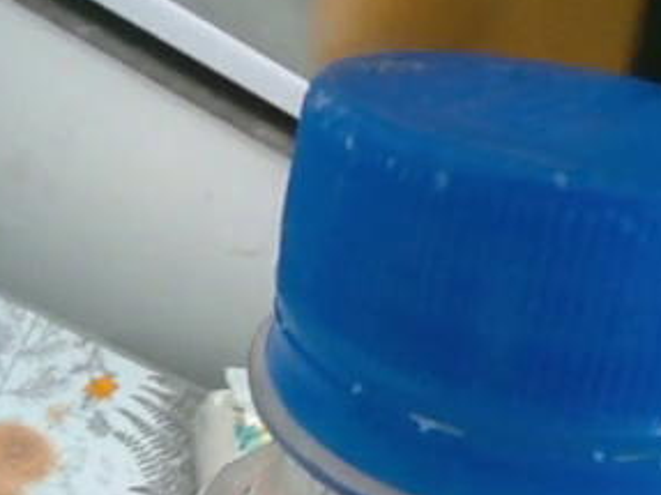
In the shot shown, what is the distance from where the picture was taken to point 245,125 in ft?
2.309

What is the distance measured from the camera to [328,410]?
0.061 meters

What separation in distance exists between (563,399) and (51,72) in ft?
2.291

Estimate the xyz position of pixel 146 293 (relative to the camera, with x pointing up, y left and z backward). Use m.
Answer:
(-0.040, 0.156, -0.788)

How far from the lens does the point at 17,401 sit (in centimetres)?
59.0

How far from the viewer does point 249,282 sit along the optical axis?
773 millimetres

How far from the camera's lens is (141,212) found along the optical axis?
2.466 feet

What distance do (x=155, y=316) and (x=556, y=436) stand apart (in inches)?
30.01

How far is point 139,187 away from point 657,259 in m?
0.711

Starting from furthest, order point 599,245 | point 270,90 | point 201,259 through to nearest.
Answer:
point 201,259, point 270,90, point 599,245

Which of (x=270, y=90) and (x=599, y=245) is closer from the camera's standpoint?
(x=599, y=245)

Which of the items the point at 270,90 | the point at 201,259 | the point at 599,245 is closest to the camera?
the point at 599,245

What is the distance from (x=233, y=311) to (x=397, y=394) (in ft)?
2.422

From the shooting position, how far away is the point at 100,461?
1.924 feet

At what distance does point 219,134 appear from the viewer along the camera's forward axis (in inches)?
27.99

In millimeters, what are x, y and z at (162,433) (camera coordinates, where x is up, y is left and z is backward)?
(-129, 115, -632)

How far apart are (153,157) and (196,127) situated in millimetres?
45

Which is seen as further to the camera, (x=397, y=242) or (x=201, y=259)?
(x=201, y=259)

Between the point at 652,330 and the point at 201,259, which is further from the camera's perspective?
the point at 201,259

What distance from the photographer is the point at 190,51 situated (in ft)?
2.190

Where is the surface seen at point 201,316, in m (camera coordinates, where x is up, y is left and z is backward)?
(-0.060, 0.110, -0.793)

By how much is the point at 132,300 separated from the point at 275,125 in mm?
209

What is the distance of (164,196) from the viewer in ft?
2.435
